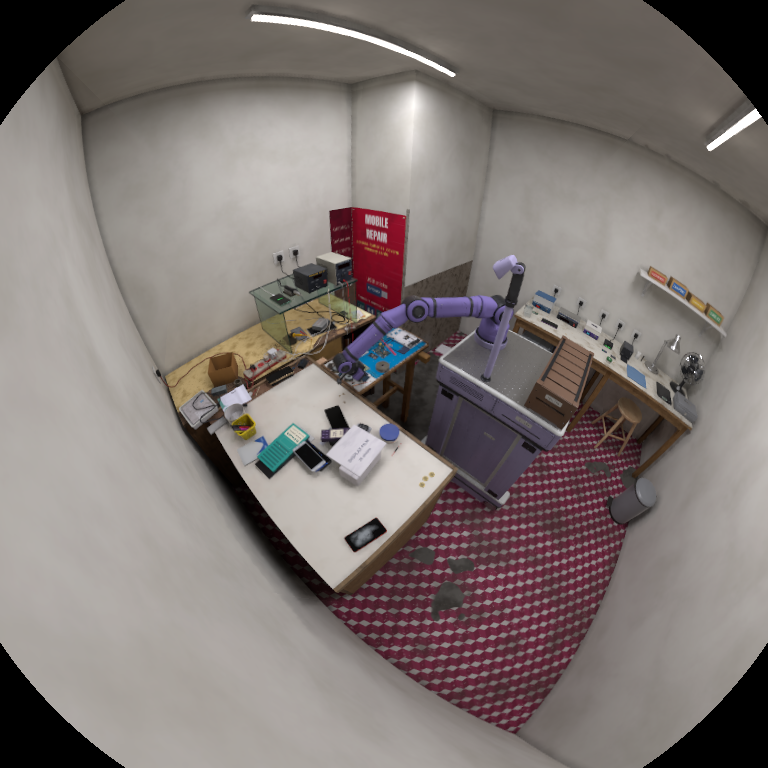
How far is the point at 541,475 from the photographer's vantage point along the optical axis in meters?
1.872

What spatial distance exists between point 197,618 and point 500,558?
1.771 meters

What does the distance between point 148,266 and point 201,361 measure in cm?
71.4

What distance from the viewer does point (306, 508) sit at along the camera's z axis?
3.231 feet

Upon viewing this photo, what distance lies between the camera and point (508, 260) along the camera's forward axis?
2.735 feet

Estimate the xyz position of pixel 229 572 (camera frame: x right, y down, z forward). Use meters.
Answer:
(-0.381, 0.464, 0.503)

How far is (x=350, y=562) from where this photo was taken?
33.23 inches

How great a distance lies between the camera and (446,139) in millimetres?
1398

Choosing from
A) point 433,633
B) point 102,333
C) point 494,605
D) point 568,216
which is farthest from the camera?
point 568,216

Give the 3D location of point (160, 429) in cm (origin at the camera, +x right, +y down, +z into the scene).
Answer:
(-79.9, 16.3, 76.5)

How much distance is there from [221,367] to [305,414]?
0.661 metres

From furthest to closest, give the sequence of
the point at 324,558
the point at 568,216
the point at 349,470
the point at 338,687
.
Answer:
the point at 568,216
the point at 349,470
the point at 324,558
the point at 338,687

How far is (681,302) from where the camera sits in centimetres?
124.6

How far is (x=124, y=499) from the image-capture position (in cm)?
28.0

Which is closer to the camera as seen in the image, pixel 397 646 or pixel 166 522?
pixel 166 522

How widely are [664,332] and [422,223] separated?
2.234 metres

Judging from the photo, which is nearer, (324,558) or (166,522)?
(166,522)

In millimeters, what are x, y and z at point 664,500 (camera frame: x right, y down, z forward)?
(2024, 841, 1148)

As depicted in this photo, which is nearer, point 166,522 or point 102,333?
point 166,522

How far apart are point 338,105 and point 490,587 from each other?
10.950ft

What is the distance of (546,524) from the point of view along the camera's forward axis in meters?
1.583

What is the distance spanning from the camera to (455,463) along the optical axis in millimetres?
1727

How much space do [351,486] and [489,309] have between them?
102.5 centimetres
